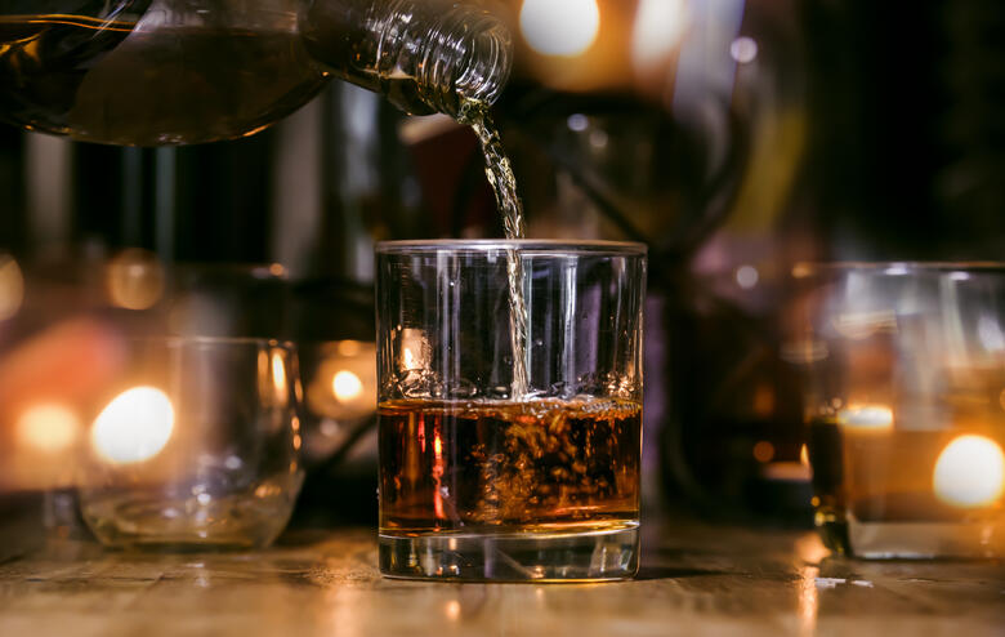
The estimated depth of the glass base at [513, 557] from the camera is 20 inches.
The camera sees the whiskey glass at [509, 408] at a depth of 20 inches.
Compared with the surface at [965, 491], the surface at [361, 141] is farther from the lens by 5 inches.
Seen from the camera, the bottle mouth at [468, 61] lies at a depth of 20 inches.
